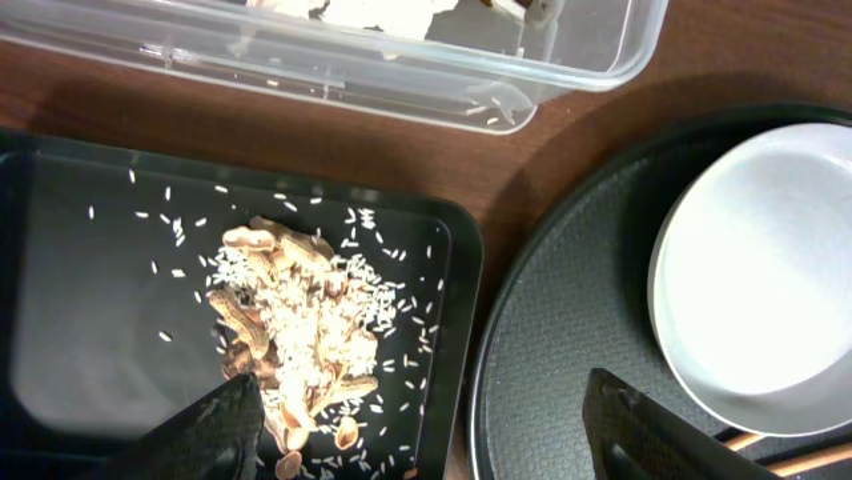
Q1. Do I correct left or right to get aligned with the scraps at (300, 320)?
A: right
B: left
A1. B

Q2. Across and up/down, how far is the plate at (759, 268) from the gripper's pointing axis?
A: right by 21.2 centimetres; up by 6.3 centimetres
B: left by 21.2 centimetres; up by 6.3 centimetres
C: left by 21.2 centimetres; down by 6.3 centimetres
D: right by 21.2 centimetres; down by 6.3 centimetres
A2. D

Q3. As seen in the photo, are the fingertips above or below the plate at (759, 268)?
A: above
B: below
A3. B

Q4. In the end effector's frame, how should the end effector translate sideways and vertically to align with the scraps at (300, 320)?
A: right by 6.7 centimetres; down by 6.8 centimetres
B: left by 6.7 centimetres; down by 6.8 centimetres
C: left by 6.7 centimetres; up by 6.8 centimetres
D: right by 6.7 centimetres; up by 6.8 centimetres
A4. B

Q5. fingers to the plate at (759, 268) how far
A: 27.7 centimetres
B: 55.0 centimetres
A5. A

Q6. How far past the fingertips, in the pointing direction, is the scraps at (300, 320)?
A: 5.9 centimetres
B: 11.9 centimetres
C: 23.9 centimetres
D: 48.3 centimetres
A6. B

